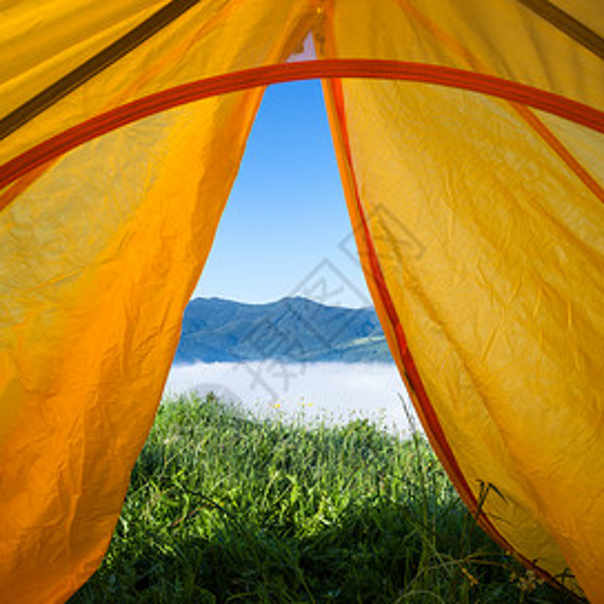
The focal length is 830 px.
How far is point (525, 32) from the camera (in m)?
1.082
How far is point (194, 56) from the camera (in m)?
1.156
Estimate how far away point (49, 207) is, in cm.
128.4
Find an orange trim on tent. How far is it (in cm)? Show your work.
Location: (411, 369)
Endpoints: (331, 85), (558, 587)
Size in the image = sqrt((558 - 331)^2 + (587 - 85)^2) = 551 px
Real size: about 106.1 cm
Depth = focal length * real size / size in the image = 830 * 106.1 / 551 = 159.8 cm
